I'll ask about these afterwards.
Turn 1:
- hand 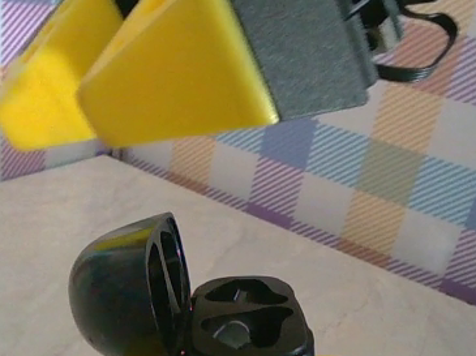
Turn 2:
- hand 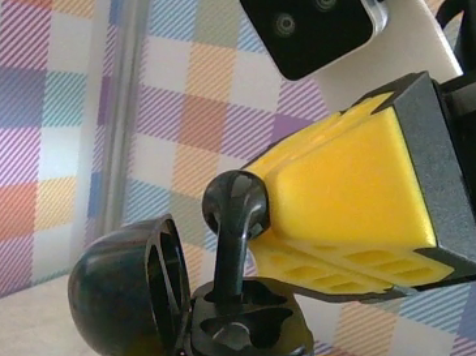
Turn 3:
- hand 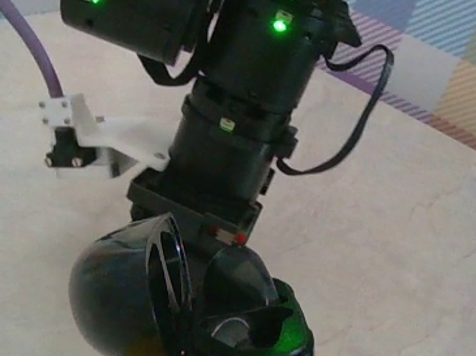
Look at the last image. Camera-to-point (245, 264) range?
Point (245, 264) sits about 98 mm away.

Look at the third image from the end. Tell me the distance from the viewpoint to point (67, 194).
That's 777 mm.

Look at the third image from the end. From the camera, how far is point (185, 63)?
About 105 mm.

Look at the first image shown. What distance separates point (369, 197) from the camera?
Somewhere near 820 mm.

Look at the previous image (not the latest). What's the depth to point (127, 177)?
Roughly 981 mm from the viewpoint.

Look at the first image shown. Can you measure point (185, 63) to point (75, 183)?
About 757 mm apart.

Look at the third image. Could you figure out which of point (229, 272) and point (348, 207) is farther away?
I think point (348, 207).

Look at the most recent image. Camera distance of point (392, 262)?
Maybe 434 mm.

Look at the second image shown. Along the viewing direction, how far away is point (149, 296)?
About 75 mm from the camera.

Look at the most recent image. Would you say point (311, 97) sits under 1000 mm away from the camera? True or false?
True.

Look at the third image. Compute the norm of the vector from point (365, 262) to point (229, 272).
Just about 352 mm.

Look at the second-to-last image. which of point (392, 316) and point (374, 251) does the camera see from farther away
Point (392, 316).

